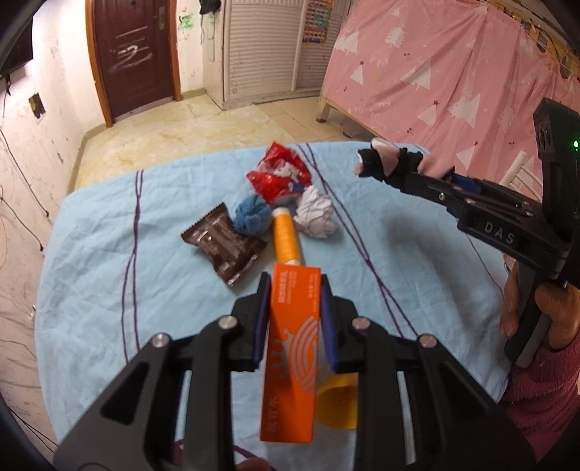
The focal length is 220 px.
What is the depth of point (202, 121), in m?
1.66
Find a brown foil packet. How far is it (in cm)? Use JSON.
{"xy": [225, 247], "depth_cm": 16.5}
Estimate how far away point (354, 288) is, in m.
0.17
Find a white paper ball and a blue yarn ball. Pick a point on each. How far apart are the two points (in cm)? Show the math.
White paper ball: at (314, 216), depth: about 18.3 cm
Blue yarn ball: at (251, 214), depth: about 16.9 cm
Gap across the image: about 4.9 cm
Depth gap = 18.3 - 16.9 = 1.4 cm
Distance = sqrt(gap across the image^2 + depth gap^2) = sqrt(4.9^2 + 1.4^2) = 5.1 cm
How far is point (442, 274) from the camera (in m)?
0.19
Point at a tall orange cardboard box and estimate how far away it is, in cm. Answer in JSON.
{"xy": [293, 358], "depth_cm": 8.6}
